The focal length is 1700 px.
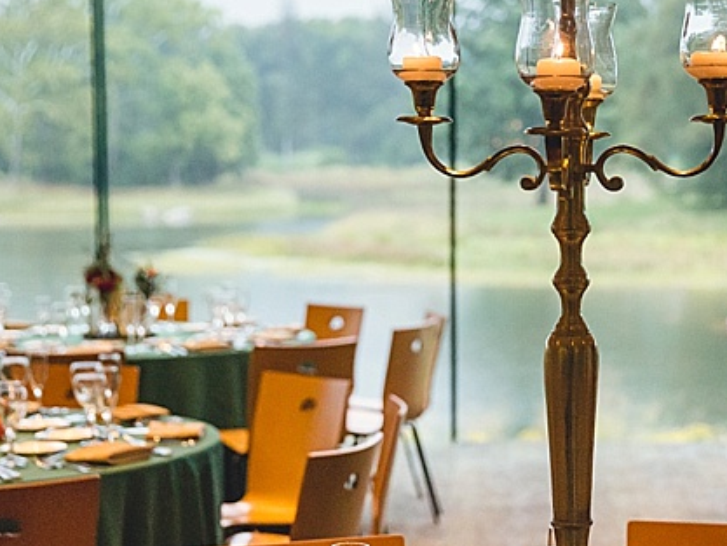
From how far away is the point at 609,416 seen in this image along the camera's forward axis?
1052 centimetres

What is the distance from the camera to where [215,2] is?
34.1ft

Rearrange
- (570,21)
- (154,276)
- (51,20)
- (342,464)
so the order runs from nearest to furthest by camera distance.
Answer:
1. (570,21)
2. (342,464)
3. (154,276)
4. (51,20)

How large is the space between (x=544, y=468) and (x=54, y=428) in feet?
14.2

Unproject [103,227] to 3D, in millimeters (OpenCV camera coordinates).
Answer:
(-1535, -263, 10435)

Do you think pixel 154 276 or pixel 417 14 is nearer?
pixel 417 14

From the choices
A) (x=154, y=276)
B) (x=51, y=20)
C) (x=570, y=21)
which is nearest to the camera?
(x=570, y=21)

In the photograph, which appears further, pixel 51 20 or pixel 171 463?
pixel 51 20

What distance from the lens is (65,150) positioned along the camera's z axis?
10.4m

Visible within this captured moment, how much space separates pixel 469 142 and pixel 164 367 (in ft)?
12.0

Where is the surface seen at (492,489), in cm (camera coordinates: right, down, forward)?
(67, 113, 887)

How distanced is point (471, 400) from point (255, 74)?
2.37m

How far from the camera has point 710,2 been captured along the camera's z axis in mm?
2301

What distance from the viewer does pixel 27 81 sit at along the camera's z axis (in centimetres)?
1037

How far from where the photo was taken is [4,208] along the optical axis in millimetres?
10536

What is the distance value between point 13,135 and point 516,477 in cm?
368

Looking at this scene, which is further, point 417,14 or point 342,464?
point 342,464

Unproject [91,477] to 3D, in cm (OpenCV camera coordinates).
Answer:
(-63, 48, 404)

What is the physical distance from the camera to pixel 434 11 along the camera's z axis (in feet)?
7.80

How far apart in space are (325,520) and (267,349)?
2.73 metres

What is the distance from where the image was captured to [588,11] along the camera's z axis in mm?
2255

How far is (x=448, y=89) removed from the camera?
1042 centimetres

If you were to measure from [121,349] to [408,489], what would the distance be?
87.0 inches
